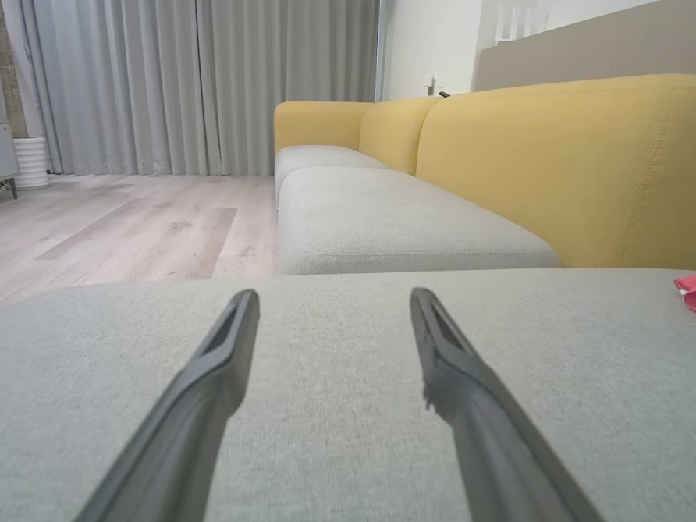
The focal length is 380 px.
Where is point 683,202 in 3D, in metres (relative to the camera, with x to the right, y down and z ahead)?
(0.605, -0.106, 0.690)

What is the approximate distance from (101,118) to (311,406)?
3898 millimetres

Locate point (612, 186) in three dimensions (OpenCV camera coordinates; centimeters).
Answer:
(49.9, -14.1, 72.8)

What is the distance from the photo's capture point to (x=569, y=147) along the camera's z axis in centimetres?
83.1

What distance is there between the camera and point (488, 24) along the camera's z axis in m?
1.750

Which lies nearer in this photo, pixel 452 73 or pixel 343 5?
pixel 452 73

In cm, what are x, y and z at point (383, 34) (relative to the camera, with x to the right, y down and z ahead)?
(30.1, -193.6, 327.7)

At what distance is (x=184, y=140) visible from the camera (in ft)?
11.181

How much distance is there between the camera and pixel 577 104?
829 mm

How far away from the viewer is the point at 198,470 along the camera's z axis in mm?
63

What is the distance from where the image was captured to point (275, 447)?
8.78 inches

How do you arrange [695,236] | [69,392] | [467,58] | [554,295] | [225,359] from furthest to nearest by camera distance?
[467,58], [695,236], [554,295], [69,392], [225,359]

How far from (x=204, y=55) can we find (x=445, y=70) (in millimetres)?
2205

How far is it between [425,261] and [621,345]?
386 millimetres

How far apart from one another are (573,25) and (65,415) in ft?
5.131

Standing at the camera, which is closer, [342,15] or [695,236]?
[695,236]

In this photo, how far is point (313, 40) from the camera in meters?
3.347

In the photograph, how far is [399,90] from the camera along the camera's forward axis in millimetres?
2869

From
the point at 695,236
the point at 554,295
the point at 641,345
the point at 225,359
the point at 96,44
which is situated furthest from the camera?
the point at 96,44

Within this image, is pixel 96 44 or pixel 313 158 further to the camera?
pixel 96 44

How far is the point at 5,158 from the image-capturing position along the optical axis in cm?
222.5

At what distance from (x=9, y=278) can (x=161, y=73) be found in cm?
258.0

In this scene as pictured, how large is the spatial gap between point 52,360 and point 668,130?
0.921m
